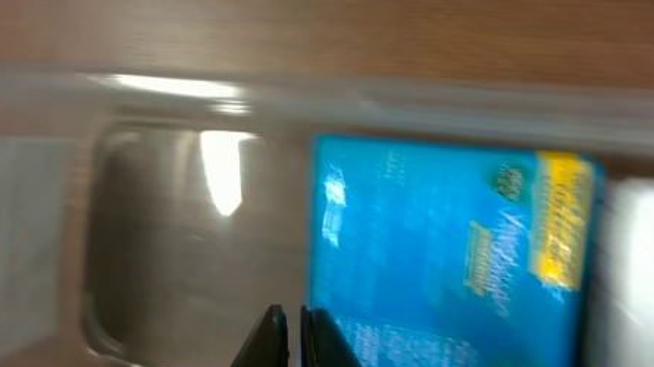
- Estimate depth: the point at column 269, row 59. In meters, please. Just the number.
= 0.192
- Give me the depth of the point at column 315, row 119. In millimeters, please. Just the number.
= 188
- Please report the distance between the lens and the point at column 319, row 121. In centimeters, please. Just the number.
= 18.8
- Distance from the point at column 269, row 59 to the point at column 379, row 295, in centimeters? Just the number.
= 10.4
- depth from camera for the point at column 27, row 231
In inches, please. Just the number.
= 7.9
